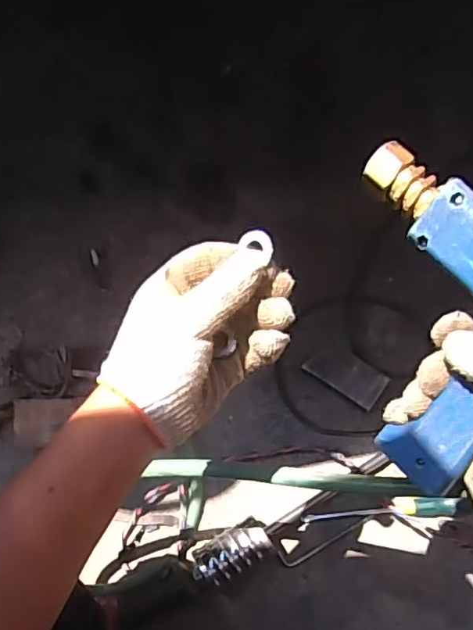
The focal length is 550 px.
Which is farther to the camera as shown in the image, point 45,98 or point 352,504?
point 45,98

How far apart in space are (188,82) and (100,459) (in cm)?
79.3

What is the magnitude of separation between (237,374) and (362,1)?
863 millimetres

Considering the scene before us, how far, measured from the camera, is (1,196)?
2.999 feet

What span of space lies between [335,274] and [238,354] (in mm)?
501

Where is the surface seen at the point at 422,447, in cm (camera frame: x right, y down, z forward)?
(12.7, 9.1, 35.8)

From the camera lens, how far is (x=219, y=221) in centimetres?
90.8

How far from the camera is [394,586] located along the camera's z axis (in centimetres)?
68.3

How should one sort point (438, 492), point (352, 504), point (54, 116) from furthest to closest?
point (54, 116) → point (352, 504) → point (438, 492)

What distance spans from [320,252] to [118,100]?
1.323 feet

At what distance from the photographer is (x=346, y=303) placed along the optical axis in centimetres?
83.7

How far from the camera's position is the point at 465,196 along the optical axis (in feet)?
1.12

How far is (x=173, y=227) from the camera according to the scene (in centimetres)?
91.2

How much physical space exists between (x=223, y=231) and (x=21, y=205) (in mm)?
308

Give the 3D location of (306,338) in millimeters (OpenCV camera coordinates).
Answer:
(103, 43, 824)

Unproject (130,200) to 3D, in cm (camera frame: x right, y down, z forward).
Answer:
(-16.2, -15.8, 93.1)

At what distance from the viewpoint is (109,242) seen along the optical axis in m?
0.90

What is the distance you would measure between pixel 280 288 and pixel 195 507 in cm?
46.5

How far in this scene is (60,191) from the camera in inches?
36.61

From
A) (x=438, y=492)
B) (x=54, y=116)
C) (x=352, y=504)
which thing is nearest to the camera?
(x=438, y=492)

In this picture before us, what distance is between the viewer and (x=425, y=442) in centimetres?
35.7

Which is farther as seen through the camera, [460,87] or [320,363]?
[460,87]

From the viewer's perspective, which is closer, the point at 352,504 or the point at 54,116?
the point at 352,504
